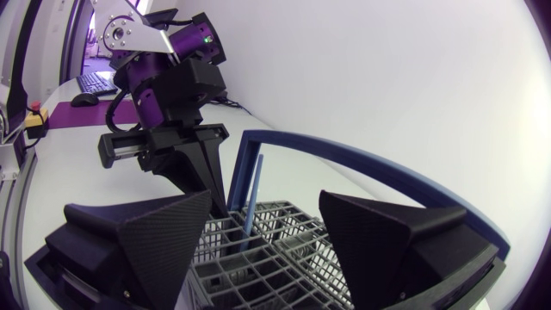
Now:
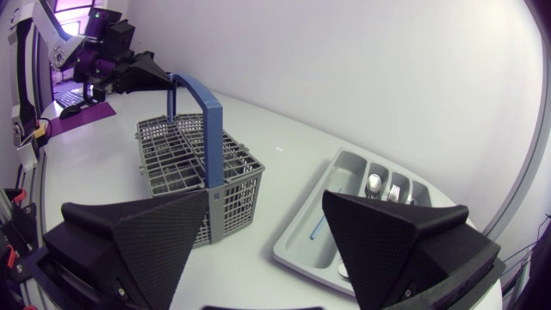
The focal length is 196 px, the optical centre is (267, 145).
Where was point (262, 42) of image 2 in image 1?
[334, 81]
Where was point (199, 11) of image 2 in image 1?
[260, 23]
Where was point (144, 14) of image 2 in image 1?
[194, 11]
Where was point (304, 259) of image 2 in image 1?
out of view
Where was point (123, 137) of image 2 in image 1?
hidden
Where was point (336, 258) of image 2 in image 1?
out of view
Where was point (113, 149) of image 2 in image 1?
[126, 185]
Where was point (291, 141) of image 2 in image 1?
hidden
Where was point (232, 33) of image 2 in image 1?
[299, 59]
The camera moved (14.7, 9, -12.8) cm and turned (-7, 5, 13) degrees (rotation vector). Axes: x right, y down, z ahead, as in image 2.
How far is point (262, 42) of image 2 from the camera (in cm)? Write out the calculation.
Match in image 1: (334, 81)
Lens distortion: too large to triangulate
Estimated depth ≈ 78.6 cm
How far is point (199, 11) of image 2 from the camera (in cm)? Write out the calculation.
Match in image 1: (260, 23)
Lens distortion: too large to triangulate
Estimated depth ≈ 93.2 cm
